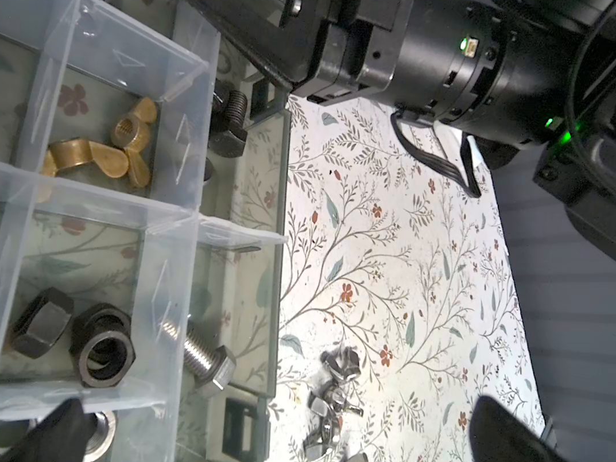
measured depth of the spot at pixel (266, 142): 245 mm
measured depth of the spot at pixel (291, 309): 291 mm
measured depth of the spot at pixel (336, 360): 321 mm
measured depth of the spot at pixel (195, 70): 189 mm
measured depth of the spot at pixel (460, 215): 528 mm
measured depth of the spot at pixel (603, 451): 651 mm
